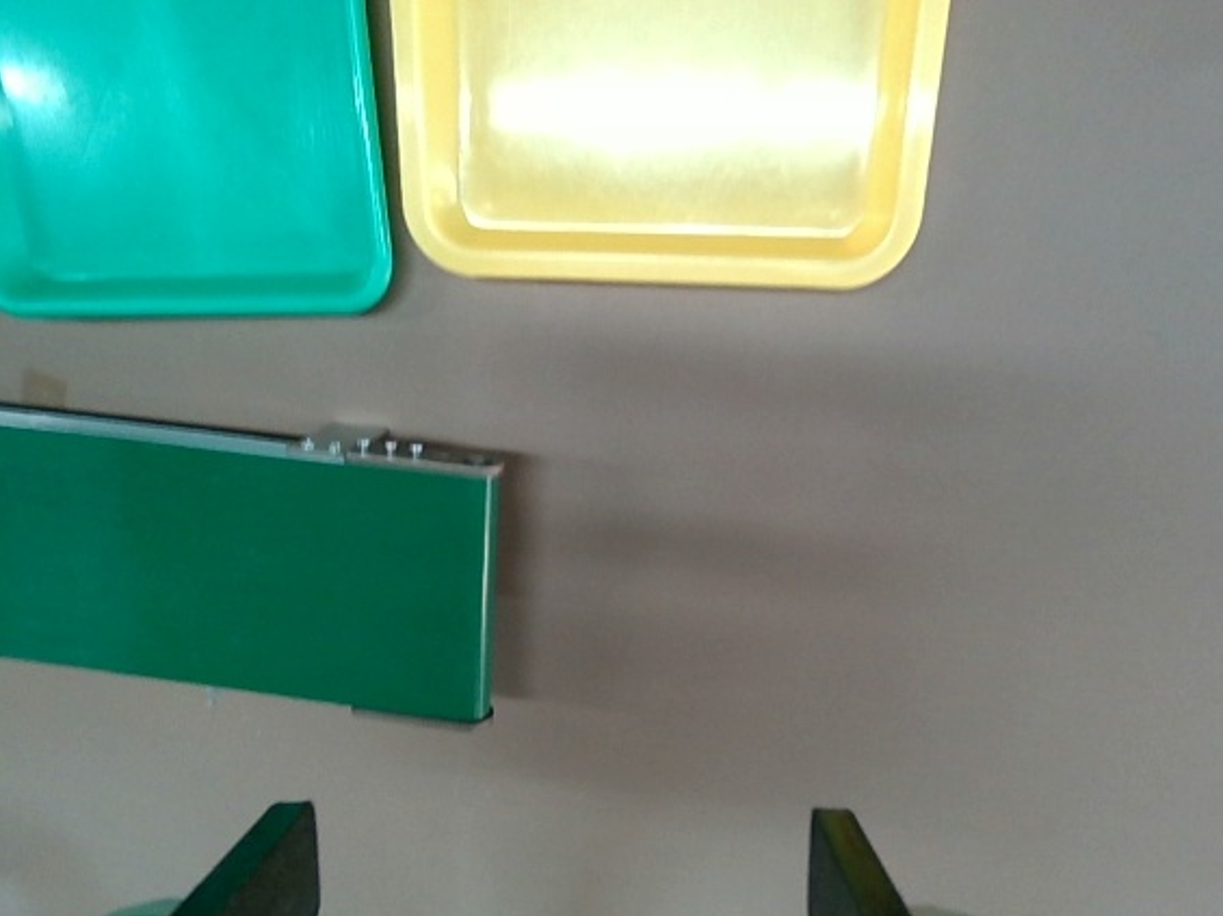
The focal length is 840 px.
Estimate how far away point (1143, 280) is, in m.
0.434
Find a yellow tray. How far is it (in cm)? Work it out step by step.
Position in the image: (715, 141)
Opposite edges: (401, 144), (929, 144)
Apparent size = 929 - 401 = 528 px
Real size ≈ 26.3 cm
Distance = focal length × real size / apparent size = 840 × 26.3 / 528 = 41.8 cm
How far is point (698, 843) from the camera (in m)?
0.582
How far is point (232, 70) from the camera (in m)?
0.446
